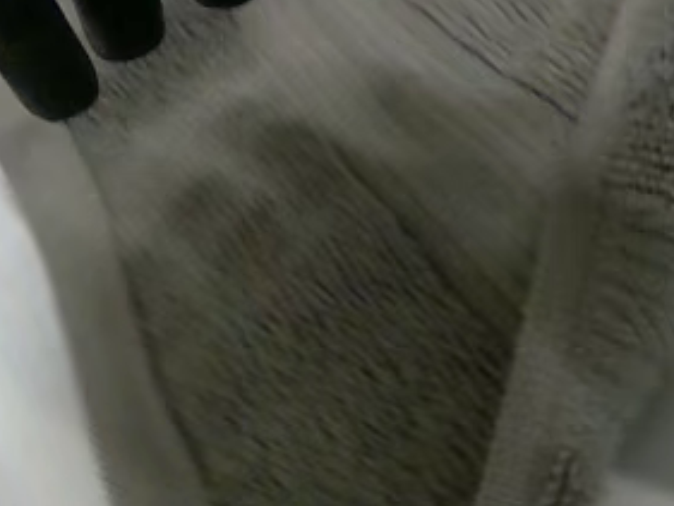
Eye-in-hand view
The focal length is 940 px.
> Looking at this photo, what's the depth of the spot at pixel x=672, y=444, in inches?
About 5.1 inches
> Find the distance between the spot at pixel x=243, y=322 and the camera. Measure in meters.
About 0.173 meters
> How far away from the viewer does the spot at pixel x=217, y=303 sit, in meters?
About 0.178 meters
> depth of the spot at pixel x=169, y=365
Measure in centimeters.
About 17.3 centimeters
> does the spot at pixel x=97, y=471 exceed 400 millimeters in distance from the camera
No
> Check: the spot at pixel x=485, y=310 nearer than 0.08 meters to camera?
No
